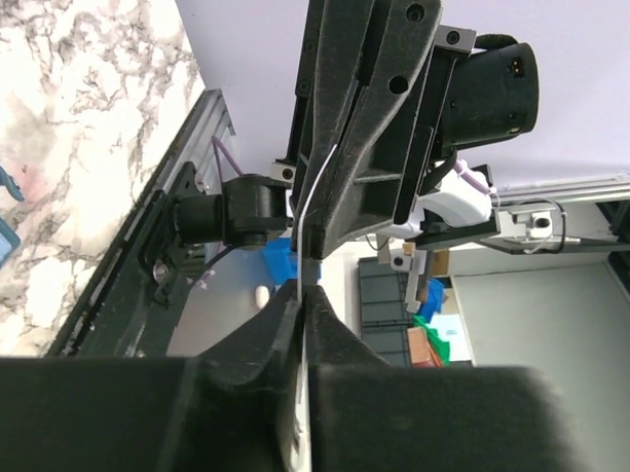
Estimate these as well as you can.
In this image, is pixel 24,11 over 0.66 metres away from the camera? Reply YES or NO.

NO

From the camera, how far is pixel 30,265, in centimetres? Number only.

30.0

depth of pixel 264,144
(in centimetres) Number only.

80.3

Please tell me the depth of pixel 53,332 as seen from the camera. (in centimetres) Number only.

31.6

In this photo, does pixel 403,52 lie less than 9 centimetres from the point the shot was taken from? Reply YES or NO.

NO

